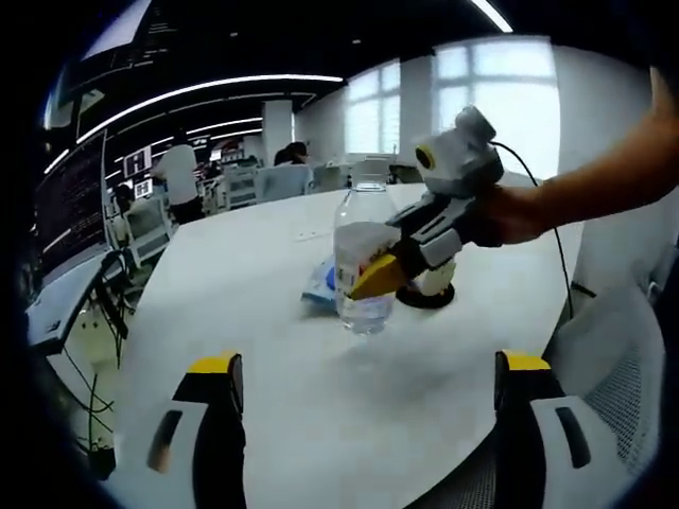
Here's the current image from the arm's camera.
- When you look at this photo, can you tell me which of the two, the surface at (187,297) or the surface at (311,418), is positioned farther away from the camera that took it? Format: JSON
- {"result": "surface at (187,297)"}
- The round white table seen at (318,414) — depth (cm)? Roughly is fine. Format: JSON
- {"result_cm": 19}
- Is the surface at (326,202) in excess of 200cm from the lens? Format: JSON
- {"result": false}
- i need the depth for the surface at (224,137)
(Unit: cm) Roughly is fine. Format: JSON
- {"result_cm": 480}
- Which is closest to the camera between the surface at (256,249) and the surface at (421,118)? Format: JSON
- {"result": "surface at (256,249)"}
- the depth at the surface at (342,180) (cm)? Roughly is fine. Format: JSON
- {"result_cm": 318}
- How far are the round white table seen at (318,414) and the surface at (224,137) from each other (cm)? Roughly is fine. Format: JSON
- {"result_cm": 704}
